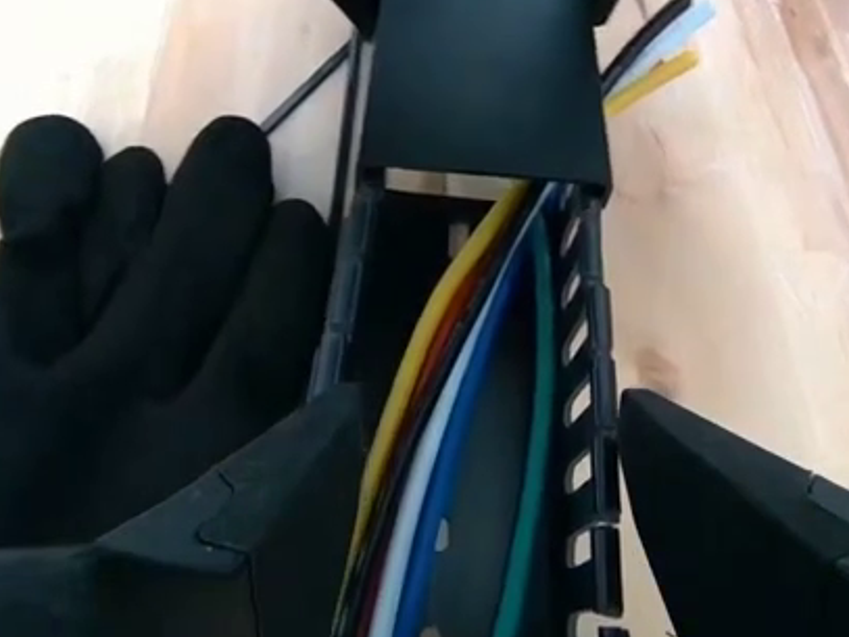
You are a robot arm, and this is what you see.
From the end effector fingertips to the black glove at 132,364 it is 8.1 centimetres.
